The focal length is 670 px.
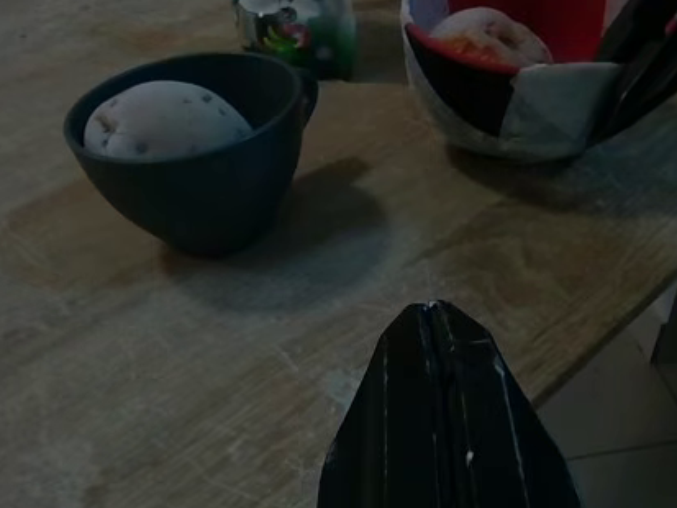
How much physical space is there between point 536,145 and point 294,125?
0.367 ft

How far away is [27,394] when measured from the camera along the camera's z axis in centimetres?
25.4

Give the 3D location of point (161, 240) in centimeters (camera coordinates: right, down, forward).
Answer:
(-7.6, -0.6, 29.6)

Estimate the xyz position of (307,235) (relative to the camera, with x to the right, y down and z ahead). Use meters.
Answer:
(-0.014, -0.009, 0.312)

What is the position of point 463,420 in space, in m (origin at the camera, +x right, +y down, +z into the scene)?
(0.014, 0.018, 0.074)

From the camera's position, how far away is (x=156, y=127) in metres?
0.271

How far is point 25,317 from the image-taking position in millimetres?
290

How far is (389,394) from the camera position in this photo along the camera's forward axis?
8.3 centimetres

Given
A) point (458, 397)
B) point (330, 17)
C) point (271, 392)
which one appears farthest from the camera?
point (330, 17)

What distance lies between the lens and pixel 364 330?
0.259 meters

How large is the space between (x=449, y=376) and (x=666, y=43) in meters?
0.237

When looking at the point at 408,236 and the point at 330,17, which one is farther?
the point at 330,17

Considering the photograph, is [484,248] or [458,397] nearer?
[458,397]

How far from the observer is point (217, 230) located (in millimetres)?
288

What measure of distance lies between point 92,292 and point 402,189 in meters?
0.150

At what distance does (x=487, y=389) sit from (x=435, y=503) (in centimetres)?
1.8

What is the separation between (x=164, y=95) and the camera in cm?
28.3

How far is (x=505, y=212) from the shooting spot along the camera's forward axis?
12.19 inches

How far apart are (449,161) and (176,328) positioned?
0.163 meters

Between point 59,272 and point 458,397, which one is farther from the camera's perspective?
point 59,272

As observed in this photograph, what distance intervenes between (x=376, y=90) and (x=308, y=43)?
0.051 m

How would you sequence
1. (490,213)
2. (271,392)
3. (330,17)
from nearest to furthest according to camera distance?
(271,392) → (490,213) → (330,17)

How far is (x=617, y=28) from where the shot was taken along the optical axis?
28.6cm
